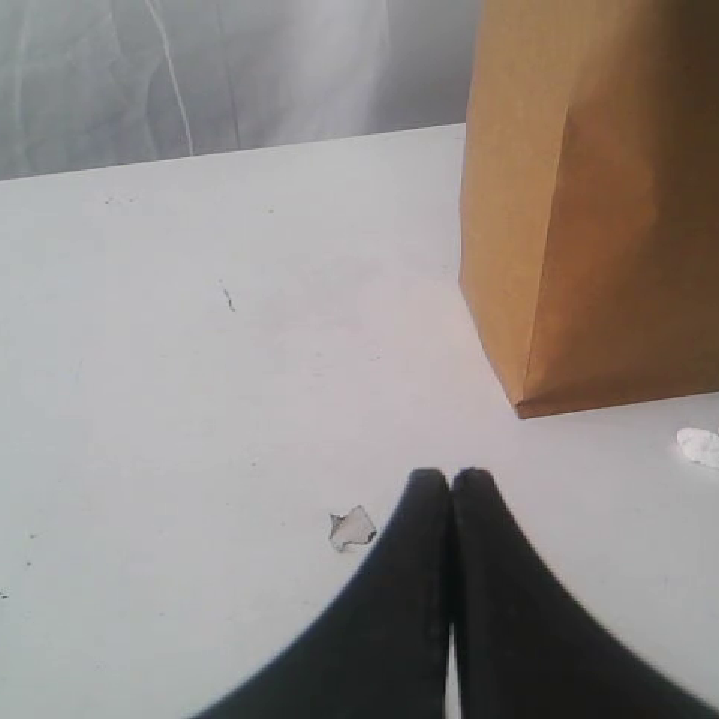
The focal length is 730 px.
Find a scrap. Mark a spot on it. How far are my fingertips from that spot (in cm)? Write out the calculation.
Where the fingertips would meet: at (449, 522), depth ≈ 12.0 cm
Scrap: at (349, 525), depth ≈ 33.3 cm
Ahead = object depth - fingertip depth = 33.3 - 12.0 = 21.3 cm
Right of the fingertips ≈ -4.2 cm
Down from the fingertips ≈ 5.8 cm
Straight-line distance = √(ahead² + right² + down²) = √(21.3² + (-4.2)² + 5.8²) = 22.5 cm
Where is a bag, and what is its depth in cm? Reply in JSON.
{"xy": [682, 210], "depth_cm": 32.7}
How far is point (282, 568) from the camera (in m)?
0.313
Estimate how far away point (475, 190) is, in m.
0.431
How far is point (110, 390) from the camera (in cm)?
41.2
